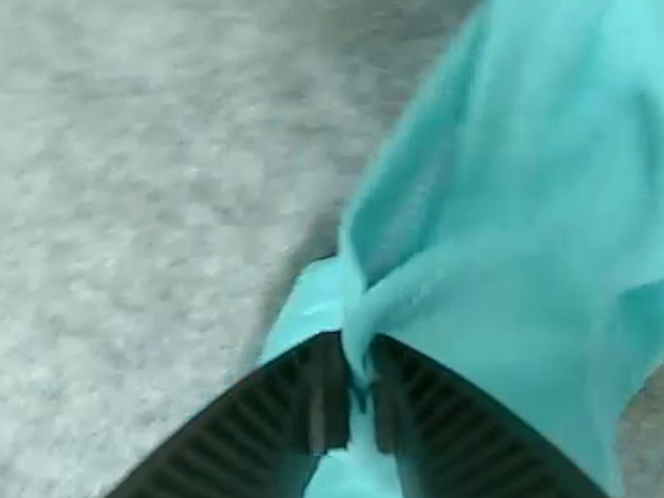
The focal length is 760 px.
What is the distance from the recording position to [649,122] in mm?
166

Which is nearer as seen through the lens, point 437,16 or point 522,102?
point 522,102

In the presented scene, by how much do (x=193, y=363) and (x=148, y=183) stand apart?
0.06 m

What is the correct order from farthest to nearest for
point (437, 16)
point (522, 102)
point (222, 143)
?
point (222, 143), point (437, 16), point (522, 102)

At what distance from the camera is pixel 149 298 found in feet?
0.78

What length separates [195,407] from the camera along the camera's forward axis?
249mm

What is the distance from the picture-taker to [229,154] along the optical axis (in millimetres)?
218

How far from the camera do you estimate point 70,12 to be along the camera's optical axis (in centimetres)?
21.0

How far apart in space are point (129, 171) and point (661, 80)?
5.67 inches

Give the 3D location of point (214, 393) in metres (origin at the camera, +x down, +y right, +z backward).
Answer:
(0.045, -0.037, -0.246)

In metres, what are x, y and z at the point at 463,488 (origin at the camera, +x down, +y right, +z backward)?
(0.030, 0.016, -0.095)

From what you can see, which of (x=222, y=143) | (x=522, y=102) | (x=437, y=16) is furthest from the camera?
(x=222, y=143)

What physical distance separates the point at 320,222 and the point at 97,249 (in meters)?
0.07

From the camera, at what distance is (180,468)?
9.9cm

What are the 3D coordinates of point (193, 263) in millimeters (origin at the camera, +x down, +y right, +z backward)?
(4, -41, -231)

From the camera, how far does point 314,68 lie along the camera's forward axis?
0.675ft

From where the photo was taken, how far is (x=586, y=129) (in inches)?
6.66

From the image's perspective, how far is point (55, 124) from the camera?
0.726 ft

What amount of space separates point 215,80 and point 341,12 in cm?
3.9

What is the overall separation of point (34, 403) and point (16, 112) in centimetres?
9.4

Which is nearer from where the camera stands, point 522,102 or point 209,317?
point 522,102

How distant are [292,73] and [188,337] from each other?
0.289 feet

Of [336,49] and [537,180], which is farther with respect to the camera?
[336,49]
